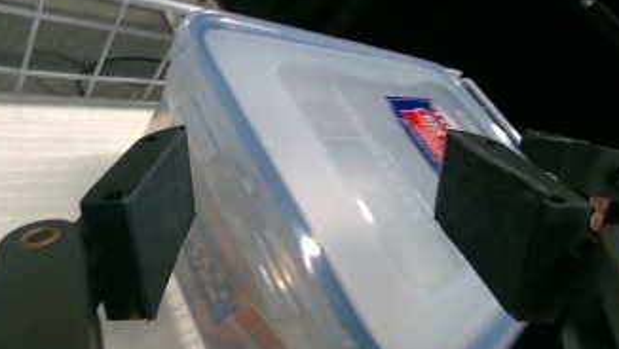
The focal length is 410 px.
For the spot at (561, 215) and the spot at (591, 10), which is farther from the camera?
the spot at (591, 10)
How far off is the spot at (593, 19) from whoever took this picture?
93.4 cm
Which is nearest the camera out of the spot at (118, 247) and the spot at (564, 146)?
the spot at (118, 247)
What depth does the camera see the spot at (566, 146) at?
25.1 cm
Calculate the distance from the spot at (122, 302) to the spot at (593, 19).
114.6 cm
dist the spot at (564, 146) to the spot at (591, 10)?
90.2 cm
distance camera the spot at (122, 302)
7.7 cm
